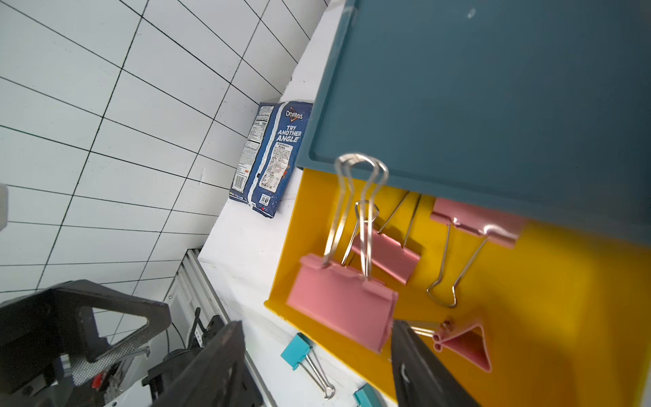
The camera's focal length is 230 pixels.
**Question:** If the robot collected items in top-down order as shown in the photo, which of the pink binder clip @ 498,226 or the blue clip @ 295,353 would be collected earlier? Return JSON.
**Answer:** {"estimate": "the pink binder clip"}

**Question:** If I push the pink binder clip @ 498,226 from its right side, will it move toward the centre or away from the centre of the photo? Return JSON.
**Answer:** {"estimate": "toward the centre"}

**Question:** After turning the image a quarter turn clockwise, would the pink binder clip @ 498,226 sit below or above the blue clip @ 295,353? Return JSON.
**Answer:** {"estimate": "below"}

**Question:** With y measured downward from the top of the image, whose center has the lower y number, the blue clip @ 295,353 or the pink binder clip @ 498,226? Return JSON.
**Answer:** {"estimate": "the pink binder clip"}

